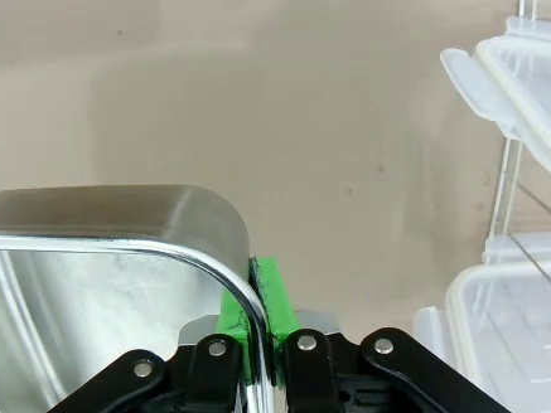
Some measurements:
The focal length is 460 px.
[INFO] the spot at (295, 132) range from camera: 28.9 centimeters
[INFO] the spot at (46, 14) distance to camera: 26.2 centimeters
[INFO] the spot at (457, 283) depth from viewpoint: 32.3 centimeters
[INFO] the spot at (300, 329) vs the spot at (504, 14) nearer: The spot at (300, 329)
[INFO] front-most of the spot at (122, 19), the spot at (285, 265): The spot at (122, 19)
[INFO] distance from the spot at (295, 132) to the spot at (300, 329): 19.4 centimeters
